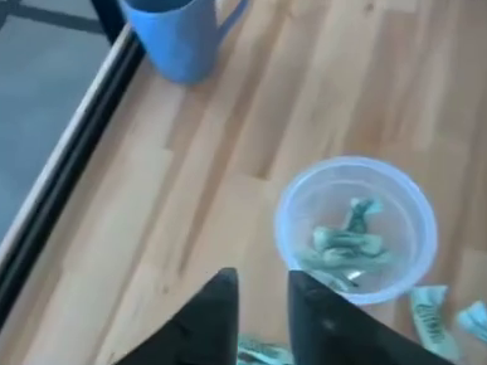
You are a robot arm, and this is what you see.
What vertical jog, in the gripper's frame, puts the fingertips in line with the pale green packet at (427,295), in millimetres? 114 mm down
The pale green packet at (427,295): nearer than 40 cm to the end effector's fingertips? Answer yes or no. Yes
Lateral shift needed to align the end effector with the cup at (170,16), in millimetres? 64 mm to the left
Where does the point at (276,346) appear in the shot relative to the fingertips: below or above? Below
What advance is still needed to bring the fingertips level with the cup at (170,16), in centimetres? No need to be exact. Approximately 30 cm
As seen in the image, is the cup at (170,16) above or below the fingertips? Above
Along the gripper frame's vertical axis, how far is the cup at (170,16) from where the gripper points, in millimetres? 103 mm up
